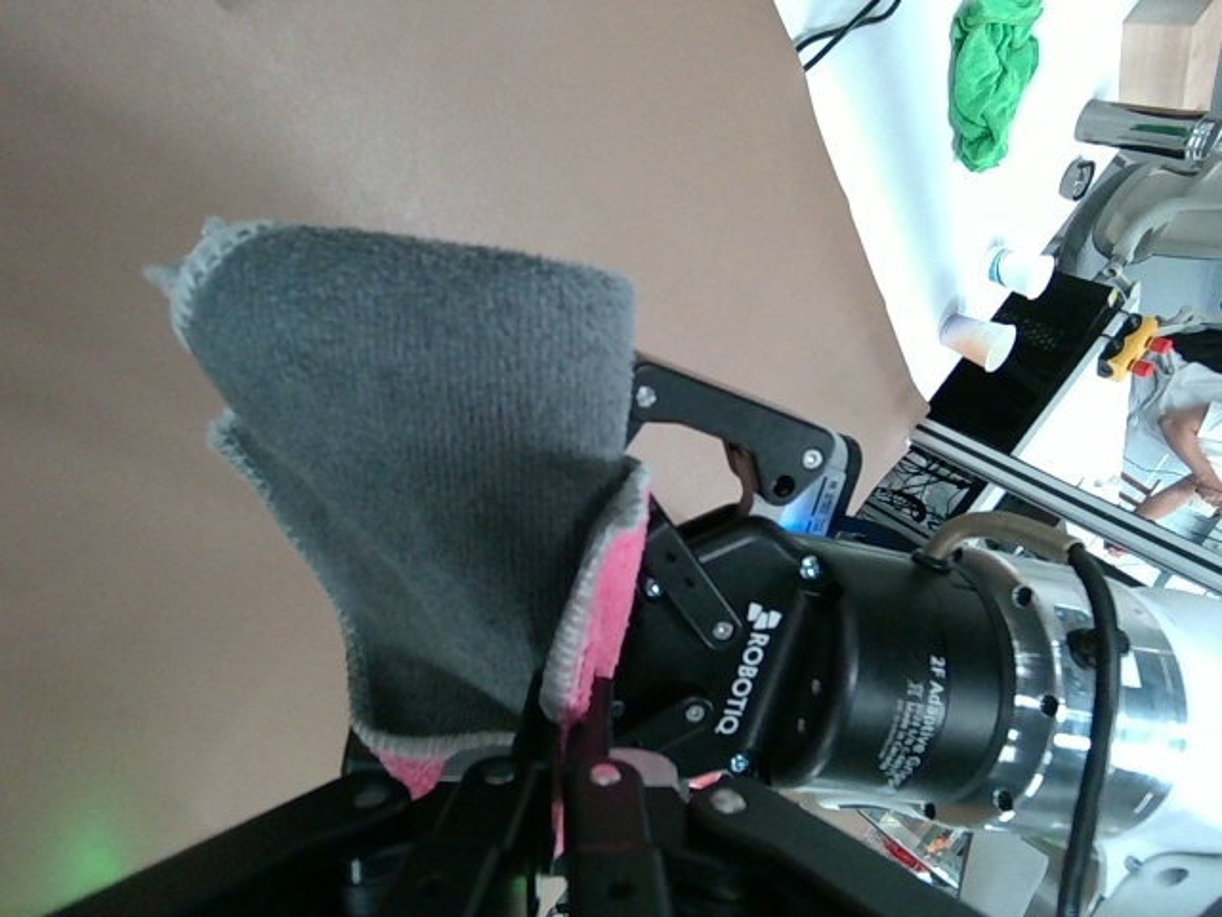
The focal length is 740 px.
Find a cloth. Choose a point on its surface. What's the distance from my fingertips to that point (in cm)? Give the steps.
Where the fingertips would meet: at (570, 746), depth ≈ 16.4 cm
Cloth: at (430, 478), depth ≈ 15.4 cm
Forward = object depth - fingertip depth = 15.4 - 16.4 = -1.0 cm
Right of the fingertips ≈ -2.8 cm
Down from the fingertips ≈ -6.0 cm
Straight-line distance = √(forward² + right² + down²) = √((-1.0)² + (-2.8)² + (-6.0)²) = 6.7 cm
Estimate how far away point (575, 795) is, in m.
0.111
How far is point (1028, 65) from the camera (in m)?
0.923
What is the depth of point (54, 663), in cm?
51.4
